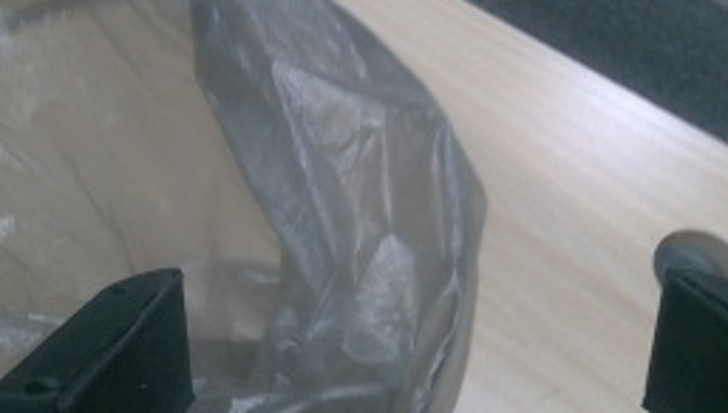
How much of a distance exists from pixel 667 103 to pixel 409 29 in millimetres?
1002

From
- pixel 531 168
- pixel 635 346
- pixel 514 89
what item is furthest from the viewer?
pixel 514 89

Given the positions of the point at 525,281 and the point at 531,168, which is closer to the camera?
the point at 525,281

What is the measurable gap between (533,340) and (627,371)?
0.145ft

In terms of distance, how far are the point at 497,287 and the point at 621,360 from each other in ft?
0.216

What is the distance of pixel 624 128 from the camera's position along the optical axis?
1.159ft

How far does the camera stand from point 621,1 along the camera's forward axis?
1.358 meters

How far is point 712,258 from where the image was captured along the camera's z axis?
31.2 centimetres

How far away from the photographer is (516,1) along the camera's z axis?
1344 mm

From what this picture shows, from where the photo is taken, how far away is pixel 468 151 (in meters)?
0.340

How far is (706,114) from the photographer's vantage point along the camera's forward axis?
3.942 feet

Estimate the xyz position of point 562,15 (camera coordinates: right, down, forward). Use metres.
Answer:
(0.416, -0.399, 1.327)

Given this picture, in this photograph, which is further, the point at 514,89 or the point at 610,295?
the point at 514,89

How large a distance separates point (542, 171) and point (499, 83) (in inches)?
2.51

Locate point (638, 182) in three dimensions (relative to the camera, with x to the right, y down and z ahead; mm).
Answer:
(148, -13, 334)

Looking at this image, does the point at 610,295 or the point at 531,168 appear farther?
the point at 531,168

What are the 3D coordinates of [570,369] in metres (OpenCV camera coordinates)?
(0.095, 0.075, 0.277)

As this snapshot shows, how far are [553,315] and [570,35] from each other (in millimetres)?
1135

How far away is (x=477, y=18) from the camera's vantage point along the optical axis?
39.5 cm

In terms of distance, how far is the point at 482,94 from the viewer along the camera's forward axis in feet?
1.187

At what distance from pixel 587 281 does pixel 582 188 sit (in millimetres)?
56

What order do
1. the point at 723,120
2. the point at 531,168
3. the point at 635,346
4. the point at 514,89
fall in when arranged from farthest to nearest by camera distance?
the point at 723,120
the point at 514,89
the point at 531,168
the point at 635,346

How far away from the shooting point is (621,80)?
1239 mm
